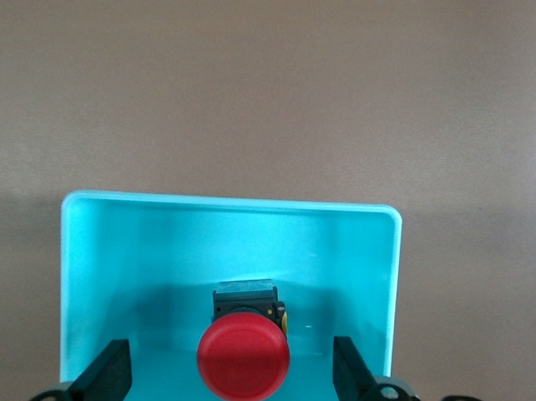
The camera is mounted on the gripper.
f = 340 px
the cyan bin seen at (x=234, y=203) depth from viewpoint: 14.7 cm
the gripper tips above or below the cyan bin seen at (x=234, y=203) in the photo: Below
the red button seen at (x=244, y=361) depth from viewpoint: 13.8 cm
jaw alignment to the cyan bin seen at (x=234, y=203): Right 0.1 cm, up 6.9 cm
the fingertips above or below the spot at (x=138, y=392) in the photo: Above
